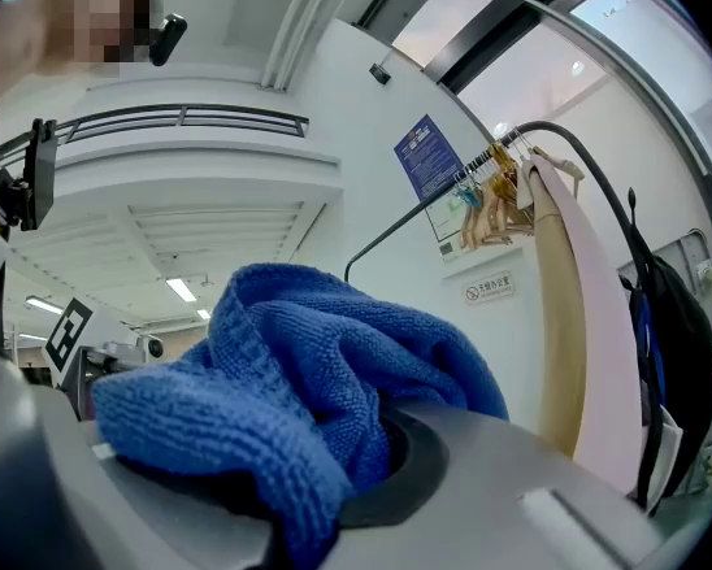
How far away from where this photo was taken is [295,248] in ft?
8.600

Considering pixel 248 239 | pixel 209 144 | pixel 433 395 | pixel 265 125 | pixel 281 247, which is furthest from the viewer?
pixel 281 247

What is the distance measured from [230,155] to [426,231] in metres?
1.485

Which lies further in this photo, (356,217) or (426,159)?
(356,217)

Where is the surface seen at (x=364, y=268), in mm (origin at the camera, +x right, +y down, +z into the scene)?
(68, -135, 1560)

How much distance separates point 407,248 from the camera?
3.897 feet

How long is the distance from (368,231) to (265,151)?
3.450 ft

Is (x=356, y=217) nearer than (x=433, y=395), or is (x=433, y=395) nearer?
(x=433, y=395)

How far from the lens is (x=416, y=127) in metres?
0.944

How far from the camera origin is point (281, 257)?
3.002 metres

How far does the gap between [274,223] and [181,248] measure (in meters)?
1.264

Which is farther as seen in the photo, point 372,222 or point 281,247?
point 281,247

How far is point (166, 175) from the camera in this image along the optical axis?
0.858m

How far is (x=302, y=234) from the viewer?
7.720ft

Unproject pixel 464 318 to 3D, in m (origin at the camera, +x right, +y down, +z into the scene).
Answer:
(0.570, 0.175, 0.967)

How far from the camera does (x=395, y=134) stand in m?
1.075

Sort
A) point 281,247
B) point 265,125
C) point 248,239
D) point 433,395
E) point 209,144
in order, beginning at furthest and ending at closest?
1. point 281,247
2. point 248,239
3. point 265,125
4. point 209,144
5. point 433,395

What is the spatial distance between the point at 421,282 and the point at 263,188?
1.341 metres

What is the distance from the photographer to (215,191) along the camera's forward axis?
3.819 ft

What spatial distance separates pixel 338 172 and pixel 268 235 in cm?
133.0

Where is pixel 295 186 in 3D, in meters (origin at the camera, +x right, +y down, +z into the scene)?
(-0.474, -0.799, 1.434)

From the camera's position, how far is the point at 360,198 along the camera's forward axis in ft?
4.810

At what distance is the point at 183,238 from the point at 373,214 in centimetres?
215.2
